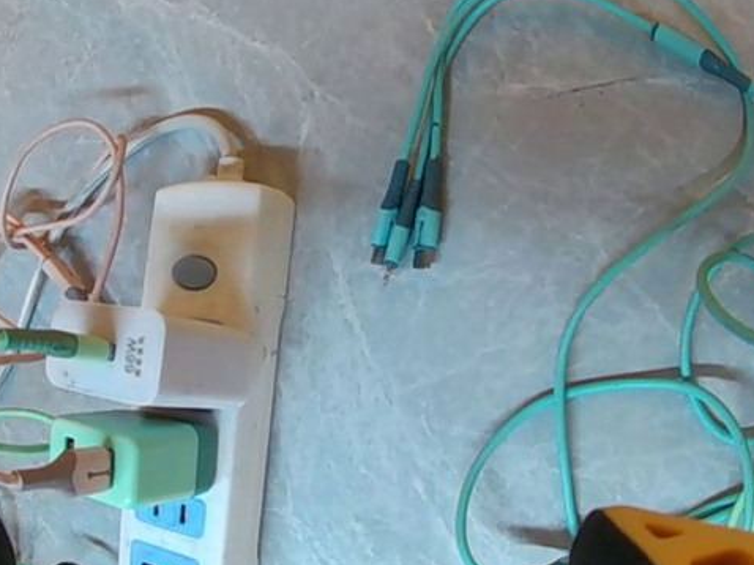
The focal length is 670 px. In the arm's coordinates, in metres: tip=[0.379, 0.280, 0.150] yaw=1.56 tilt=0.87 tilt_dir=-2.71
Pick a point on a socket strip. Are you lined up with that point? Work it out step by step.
Socket strip: pixel (245, 224)
Going straight down, the gripper lands at: (485, 451)
Offset right in the picture: about -0.079 m
Offset up in the picture: about 0.083 m
Picture right, in the arm's axes = (cos(yaw), sin(yaw)) = (cos(1.56), sin(1.56)) = (0.011, 1.000)
Picture up, in the arm's axes = (-sin(yaw), cos(yaw)) = (-1.000, 0.011)
Move = offset right * picture right + offset up * picture up = -0.079 * (0.011, 1.000) + 0.083 * (-1.000, 0.011) = (-0.084, -0.078) m
Target = tip + move = (0.379, 0.280) + (-0.084, -0.078) = (0.295, 0.202) m
Length of the move = sqrt((-0.084)^2 + (-0.078)^2) = 0.115 m
Lined up (within 0.02 m)? 0.115 >= 0.02, so no
